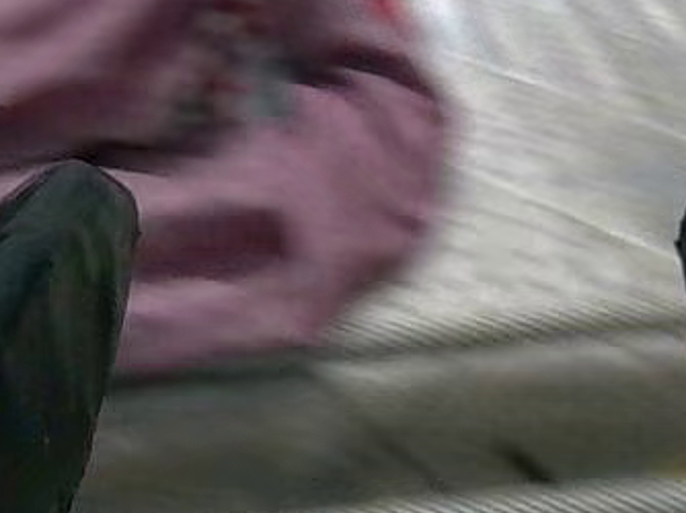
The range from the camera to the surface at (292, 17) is 35.7 centimeters.
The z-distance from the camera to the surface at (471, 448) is 32.7 centimeters.
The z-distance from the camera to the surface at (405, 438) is 32.1 centimeters.
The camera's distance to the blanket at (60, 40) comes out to 33.0 centimeters.
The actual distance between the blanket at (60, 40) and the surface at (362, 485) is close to 21.0 centimeters.
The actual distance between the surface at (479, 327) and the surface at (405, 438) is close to 5.0 centimeters.
